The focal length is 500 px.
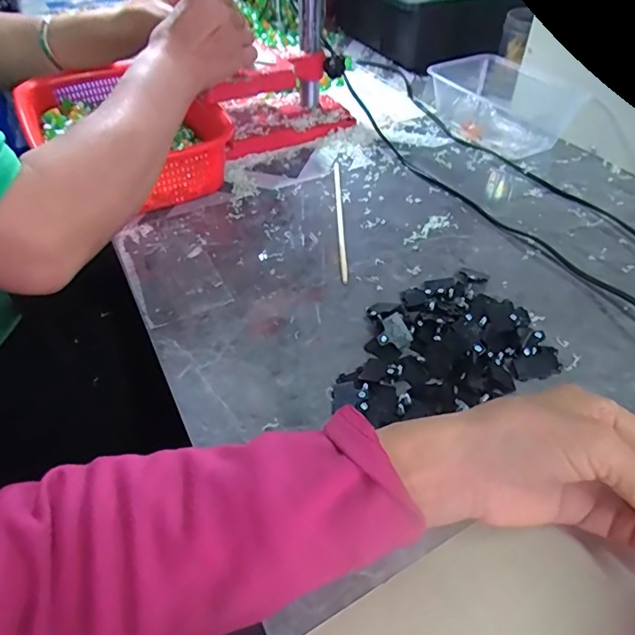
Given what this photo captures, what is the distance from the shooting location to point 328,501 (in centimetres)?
22.2

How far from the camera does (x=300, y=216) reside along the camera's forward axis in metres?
0.479

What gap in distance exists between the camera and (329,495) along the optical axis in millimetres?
222

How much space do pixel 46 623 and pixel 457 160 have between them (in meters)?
0.536

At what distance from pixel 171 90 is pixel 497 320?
306 millimetres

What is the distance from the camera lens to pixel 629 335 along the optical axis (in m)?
0.372

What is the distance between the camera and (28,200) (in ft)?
0.895

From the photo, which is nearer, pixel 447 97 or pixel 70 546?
pixel 70 546

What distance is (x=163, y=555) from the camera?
22.1 cm

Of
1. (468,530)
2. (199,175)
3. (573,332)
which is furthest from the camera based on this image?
(199,175)

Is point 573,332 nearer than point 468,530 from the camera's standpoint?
No

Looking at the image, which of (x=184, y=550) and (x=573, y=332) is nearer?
(x=184, y=550)

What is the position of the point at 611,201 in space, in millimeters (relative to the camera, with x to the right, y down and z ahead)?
(297, -117, 501)

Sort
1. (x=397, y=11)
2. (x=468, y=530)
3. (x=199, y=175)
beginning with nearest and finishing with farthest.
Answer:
1. (x=468, y=530)
2. (x=199, y=175)
3. (x=397, y=11)

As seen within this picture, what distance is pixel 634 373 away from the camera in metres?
0.347

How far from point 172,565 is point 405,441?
11.8cm

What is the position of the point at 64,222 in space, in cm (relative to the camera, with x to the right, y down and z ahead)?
(-15.1, -5.7, 29.7)

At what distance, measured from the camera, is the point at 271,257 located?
0.434m

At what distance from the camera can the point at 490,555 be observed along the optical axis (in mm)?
257

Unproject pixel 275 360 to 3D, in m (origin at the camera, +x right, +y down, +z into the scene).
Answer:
(-0.030, 0.031, 0.354)

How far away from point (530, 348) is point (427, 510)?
0.167m

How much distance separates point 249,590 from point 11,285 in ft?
0.738

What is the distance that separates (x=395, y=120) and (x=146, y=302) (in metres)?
0.404
